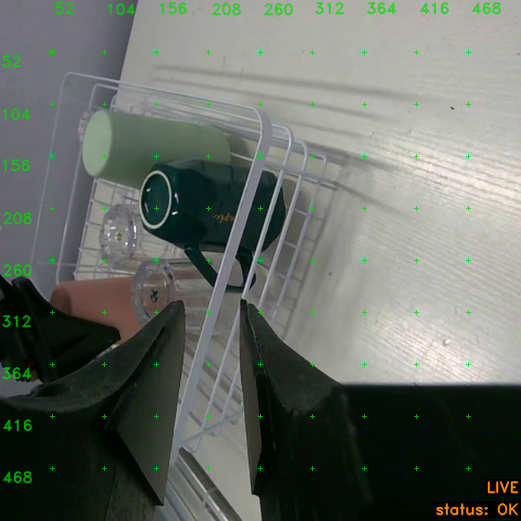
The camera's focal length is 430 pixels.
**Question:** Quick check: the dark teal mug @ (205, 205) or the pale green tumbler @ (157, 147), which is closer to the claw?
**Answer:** dark teal mug

